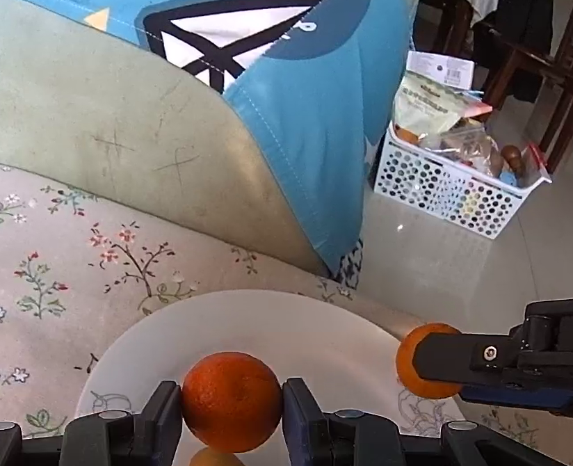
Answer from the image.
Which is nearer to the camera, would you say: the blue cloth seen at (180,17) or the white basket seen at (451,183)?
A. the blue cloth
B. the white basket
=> A. the blue cloth
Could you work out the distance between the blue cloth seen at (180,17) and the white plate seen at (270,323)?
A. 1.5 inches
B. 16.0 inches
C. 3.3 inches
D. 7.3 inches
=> D. 7.3 inches
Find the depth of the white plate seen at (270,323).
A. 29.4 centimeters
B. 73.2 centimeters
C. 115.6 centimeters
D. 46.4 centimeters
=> A. 29.4 centimeters
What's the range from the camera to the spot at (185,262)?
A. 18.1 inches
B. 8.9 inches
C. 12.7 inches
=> C. 12.7 inches
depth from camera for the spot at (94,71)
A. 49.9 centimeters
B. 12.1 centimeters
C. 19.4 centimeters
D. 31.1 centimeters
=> D. 31.1 centimeters
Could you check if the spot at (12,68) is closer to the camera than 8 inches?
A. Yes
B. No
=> B. No
